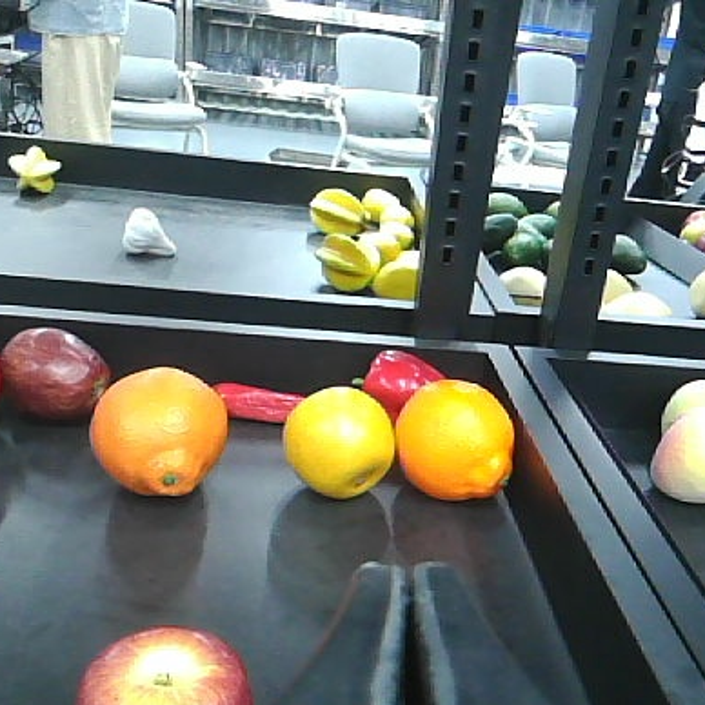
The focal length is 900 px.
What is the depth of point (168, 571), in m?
0.582
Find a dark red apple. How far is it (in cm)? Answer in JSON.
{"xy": [57, 377], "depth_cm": 71.8}
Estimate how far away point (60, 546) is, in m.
0.595
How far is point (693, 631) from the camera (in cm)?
47.7
